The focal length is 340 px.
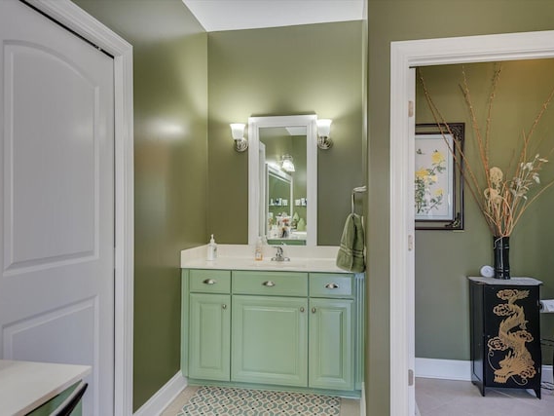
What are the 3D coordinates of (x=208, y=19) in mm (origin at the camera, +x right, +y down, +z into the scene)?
(-567, -1568, 2867)

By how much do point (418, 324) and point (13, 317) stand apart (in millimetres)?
2667

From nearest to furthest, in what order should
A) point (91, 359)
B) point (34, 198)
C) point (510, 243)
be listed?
point (34, 198), point (91, 359), point (510, 243)

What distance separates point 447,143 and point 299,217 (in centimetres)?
136

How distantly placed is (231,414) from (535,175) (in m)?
2.82

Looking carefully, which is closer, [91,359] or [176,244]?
[91,359]

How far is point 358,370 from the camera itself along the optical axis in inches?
93.2

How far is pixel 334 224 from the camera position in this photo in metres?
2.91

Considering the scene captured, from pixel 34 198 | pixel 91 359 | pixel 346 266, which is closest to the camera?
pixel 34 198

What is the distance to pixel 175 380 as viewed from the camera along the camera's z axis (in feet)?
8.09

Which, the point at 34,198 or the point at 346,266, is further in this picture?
the point at 346,266

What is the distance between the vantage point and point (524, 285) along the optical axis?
2407 mm

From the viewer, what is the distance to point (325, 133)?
2879 millimetres

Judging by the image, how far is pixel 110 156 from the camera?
6.13 ft

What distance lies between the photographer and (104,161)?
1820mm

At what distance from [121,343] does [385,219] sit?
1588 millimetres

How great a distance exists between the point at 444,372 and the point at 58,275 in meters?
2.82

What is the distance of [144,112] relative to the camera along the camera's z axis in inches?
83.5

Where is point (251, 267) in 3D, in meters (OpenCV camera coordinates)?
(-0.19, 0.44, 2.53)

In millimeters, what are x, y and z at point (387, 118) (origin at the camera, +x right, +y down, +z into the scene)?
(589, -479, 1818)

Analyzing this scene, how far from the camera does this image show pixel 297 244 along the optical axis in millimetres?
2976

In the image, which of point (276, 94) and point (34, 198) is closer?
point (34, 198)

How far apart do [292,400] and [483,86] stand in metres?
2.82
